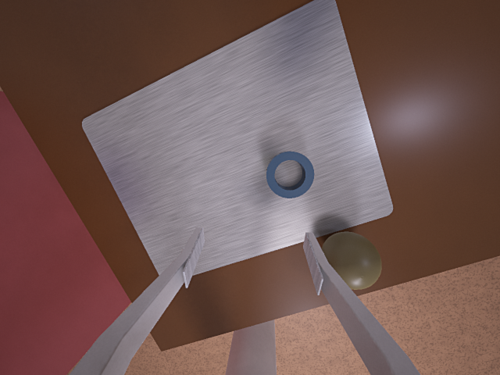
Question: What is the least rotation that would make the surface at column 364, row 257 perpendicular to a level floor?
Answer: 53 degrees

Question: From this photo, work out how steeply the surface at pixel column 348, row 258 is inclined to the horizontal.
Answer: 38 degrees

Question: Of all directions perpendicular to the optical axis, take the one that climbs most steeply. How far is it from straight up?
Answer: 77 degrees

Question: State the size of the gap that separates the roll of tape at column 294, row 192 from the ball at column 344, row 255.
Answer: 2 inches

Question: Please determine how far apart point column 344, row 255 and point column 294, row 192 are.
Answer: 3 inches

